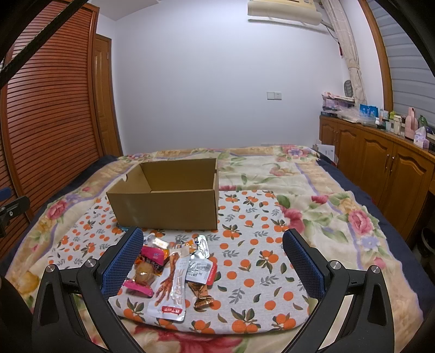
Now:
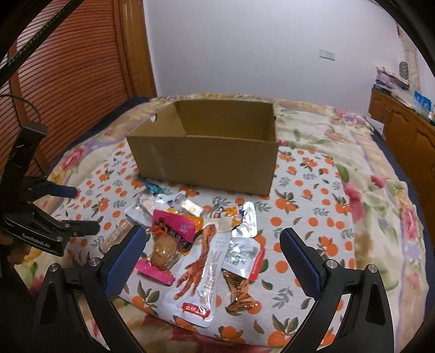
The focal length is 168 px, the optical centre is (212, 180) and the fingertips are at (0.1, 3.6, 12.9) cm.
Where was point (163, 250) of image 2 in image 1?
[143, 272]
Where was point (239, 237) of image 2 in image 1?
[196, 259]
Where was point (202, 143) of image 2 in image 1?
[163, 196]
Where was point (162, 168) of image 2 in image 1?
[135, 217]
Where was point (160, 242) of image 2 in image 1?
[140, 267]
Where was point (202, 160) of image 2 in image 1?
[164, 209]
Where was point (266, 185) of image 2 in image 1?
[214, 222]
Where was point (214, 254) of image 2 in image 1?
[179, 271]
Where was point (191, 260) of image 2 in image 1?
[164, 278]
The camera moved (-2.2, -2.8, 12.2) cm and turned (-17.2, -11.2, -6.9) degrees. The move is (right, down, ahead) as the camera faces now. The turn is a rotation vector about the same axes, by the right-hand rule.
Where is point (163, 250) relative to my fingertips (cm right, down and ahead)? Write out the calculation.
Same point in image 1: (143, 272)
Lens distortion: too large to triangulate
Estimated depth ≈ 22.4 cm
Right of the camera ≈ -7.2 cm
Down from the camera ≈ 10.4 cm
From the fingertips = (right, down, depth) − fingertips = (-7.2, 10.4, 22.4) − (0.1, 3.6, 12.9) = (-7.3, 6.8, 9.5) cm
Between the fingers? no
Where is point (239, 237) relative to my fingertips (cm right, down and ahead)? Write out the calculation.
Same point in image 1: (196, 259)
Lens distortion: too large to triangulate
Estimated depth ≈ 25.1 cm
Right of the camera ≈ 4.2 cm
Down from the camera ≈ 9.1 cm
From the fingertips = (right, down, depth) − fingertips = (4.2, 9.1, 25.1) − (0.1, 3.6, 12.9) = (4.1, 5.5, 12.2) cm
Between the fingers? no
